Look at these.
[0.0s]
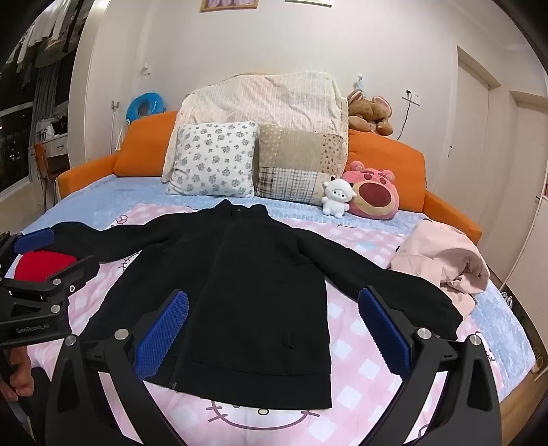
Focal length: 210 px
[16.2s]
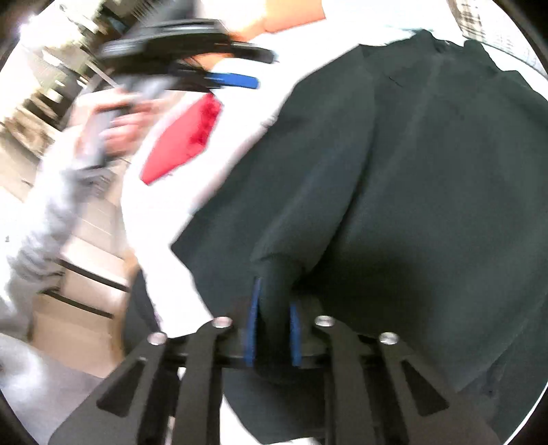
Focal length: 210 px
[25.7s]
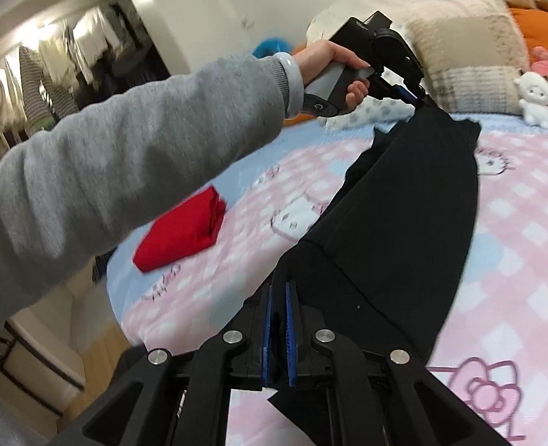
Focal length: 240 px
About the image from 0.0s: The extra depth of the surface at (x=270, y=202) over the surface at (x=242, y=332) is 0.60 m.
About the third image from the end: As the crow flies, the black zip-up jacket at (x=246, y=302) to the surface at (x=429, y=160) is 1.69 m.
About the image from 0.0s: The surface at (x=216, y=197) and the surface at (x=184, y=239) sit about 0.41 m from each other.
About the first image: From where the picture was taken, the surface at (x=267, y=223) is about 0.69 m away.
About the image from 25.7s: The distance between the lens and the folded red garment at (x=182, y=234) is 0.53 m.
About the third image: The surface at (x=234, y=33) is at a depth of 1.31 m.
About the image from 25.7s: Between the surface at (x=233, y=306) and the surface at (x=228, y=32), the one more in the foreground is the surface at (x=233, y=306).
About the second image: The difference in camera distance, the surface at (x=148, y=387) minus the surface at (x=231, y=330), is -0.04 m.
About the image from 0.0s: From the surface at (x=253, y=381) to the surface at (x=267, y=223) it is 0.50 m.
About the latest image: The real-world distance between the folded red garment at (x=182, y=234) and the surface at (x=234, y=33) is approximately 1.58 m.
